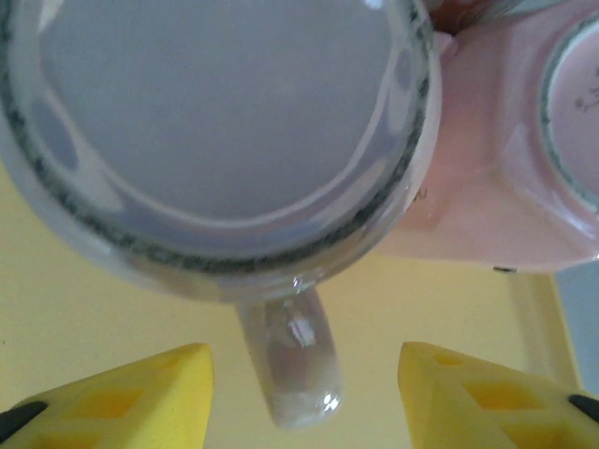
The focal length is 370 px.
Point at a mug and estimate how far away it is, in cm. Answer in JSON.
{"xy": [223, 150], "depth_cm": 6.3}
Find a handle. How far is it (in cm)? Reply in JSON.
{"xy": [287, 334], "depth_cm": 8.4}
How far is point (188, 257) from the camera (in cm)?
6.1
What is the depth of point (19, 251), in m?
0.16
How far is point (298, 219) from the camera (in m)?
0.06
